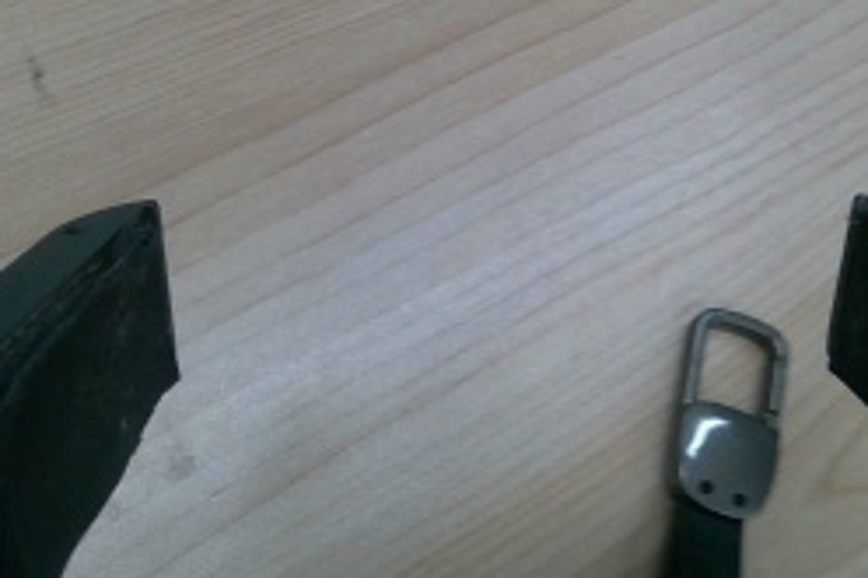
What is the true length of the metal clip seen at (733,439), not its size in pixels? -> I'd guess 42 millimeters.
